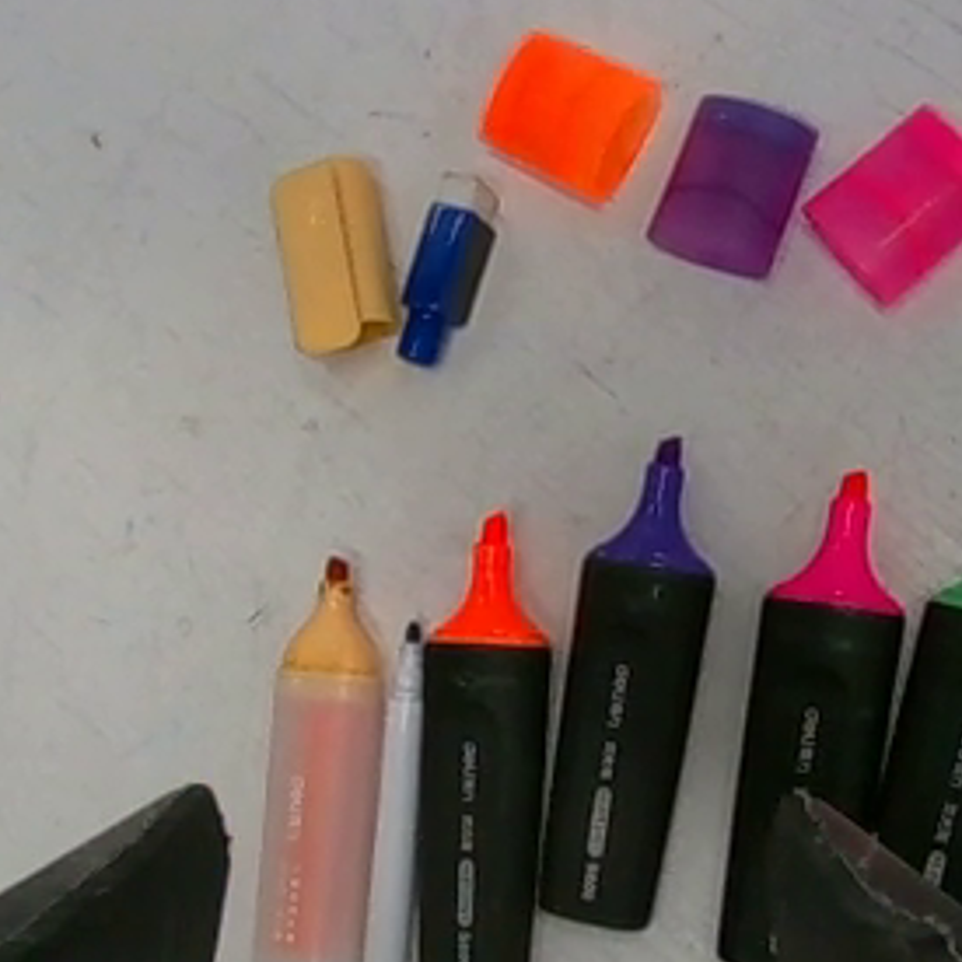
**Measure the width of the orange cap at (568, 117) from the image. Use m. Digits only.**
0.032

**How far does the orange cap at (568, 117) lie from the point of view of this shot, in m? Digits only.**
0.285

